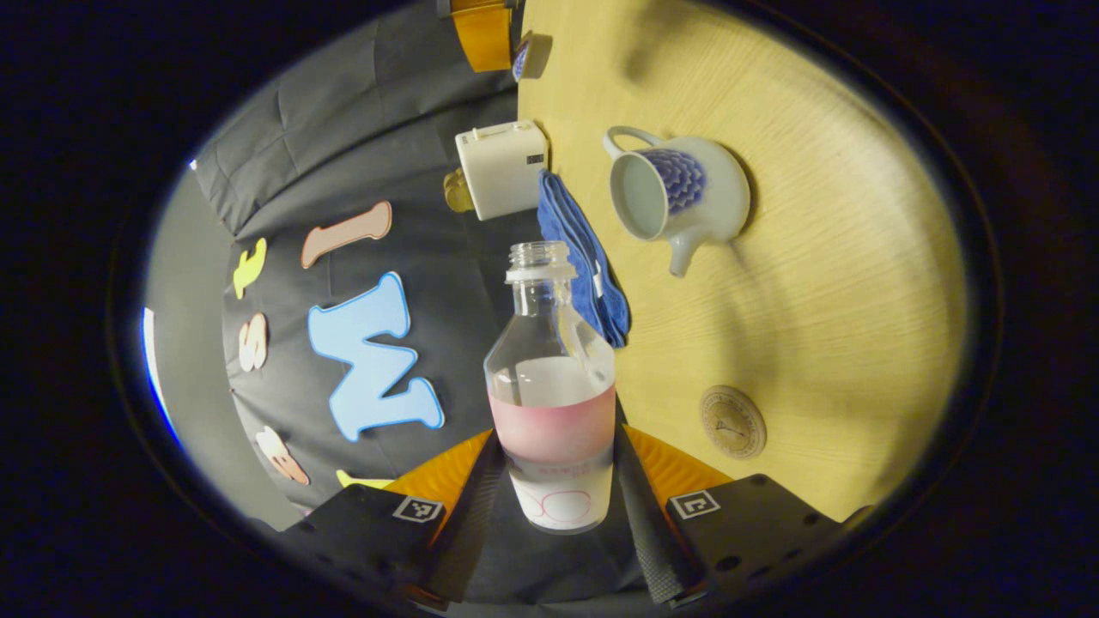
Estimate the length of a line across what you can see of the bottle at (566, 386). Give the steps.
True span ≈ 5.2 cm
Endpoints: (487, 389), (613, 385)
Span in the image = sqrt((613 - 487)^2 + (389 - 385)^2) = 126 px
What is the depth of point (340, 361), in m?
0.49
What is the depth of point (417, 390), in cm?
49.7
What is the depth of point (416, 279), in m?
0.54
